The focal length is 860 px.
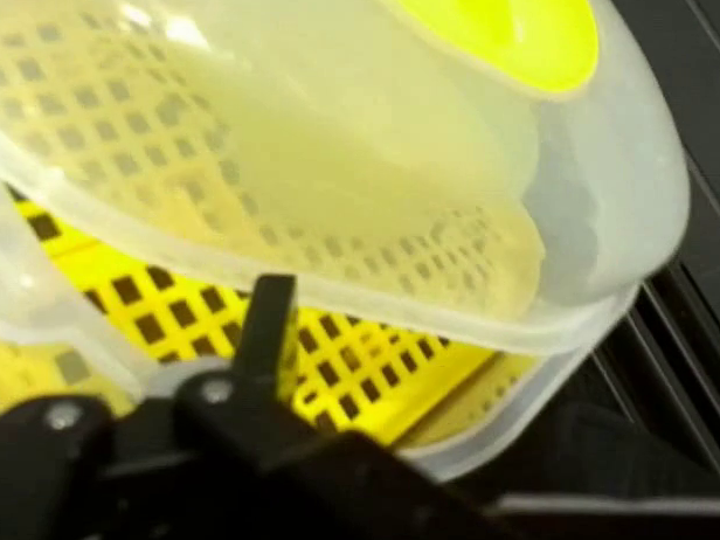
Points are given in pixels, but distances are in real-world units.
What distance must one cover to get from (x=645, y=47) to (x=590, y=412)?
0.887 feet

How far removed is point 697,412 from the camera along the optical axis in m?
0.47

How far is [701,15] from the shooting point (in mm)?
465

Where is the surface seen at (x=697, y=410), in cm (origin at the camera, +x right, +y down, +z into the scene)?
(18.5, 7.7, 47.2)

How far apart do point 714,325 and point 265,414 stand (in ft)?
1.44

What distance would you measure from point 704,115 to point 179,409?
17.13 inches

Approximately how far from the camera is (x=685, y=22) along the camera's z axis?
1.538ft

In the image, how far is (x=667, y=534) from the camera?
9.4 centimetres

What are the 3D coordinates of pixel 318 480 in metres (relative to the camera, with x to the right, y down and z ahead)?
(-0.004, 0.022, 0.091)

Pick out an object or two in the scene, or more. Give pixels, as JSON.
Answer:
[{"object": "yellow strainer", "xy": [175, 309]}]

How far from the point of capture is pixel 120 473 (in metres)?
0.11

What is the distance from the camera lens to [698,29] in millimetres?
466

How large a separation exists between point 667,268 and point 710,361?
57 mm

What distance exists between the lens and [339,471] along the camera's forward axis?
93mm

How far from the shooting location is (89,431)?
0.10 metres
